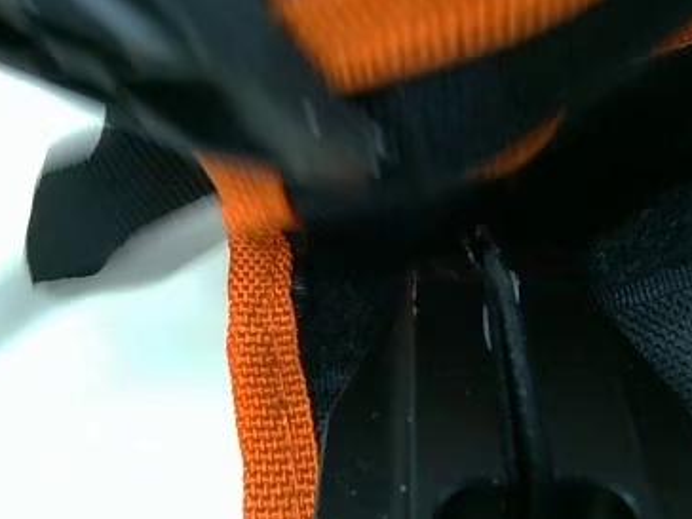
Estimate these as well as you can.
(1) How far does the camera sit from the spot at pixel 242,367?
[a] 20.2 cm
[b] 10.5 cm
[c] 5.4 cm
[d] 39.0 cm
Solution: b
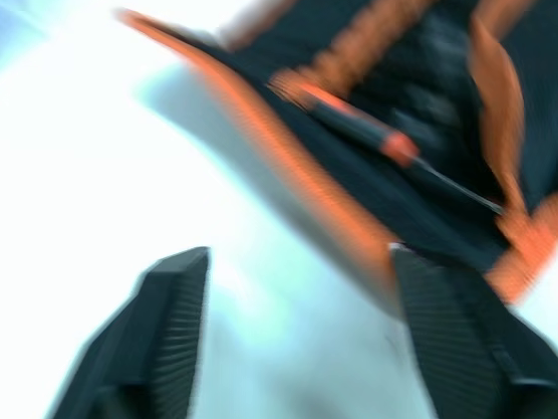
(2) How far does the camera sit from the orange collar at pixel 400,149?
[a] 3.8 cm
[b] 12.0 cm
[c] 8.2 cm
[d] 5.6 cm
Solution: b
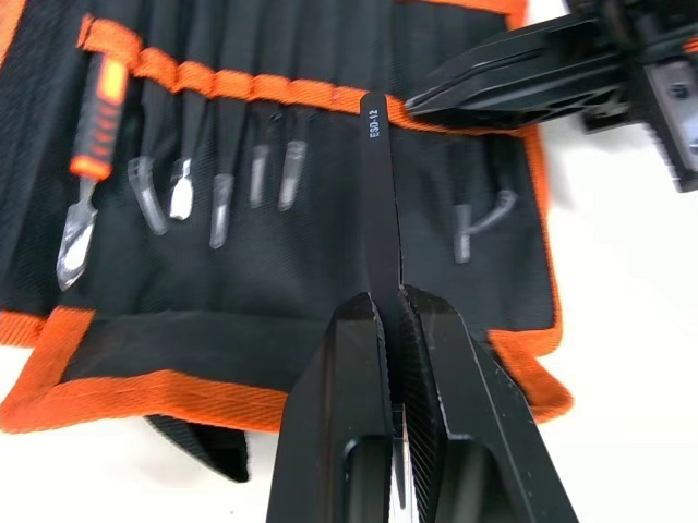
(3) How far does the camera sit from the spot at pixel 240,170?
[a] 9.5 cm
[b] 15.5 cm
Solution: b
